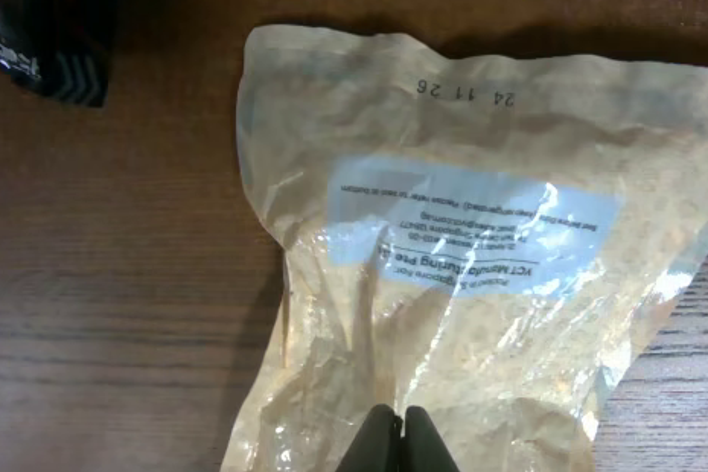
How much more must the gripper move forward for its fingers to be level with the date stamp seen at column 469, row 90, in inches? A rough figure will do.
3 inches in the pointing direction.

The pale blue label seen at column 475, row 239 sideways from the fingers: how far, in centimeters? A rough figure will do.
Approximately 2 centimeters to the right.

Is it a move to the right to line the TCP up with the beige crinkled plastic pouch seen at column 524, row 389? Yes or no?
yes

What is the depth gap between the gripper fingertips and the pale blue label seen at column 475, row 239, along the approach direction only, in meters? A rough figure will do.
0.05 meters or so.

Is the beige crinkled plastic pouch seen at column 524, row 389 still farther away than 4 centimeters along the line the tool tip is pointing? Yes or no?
yes

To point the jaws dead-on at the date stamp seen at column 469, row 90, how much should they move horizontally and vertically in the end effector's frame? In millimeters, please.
Go 21 millimeters to the right and 54 millimeters up.

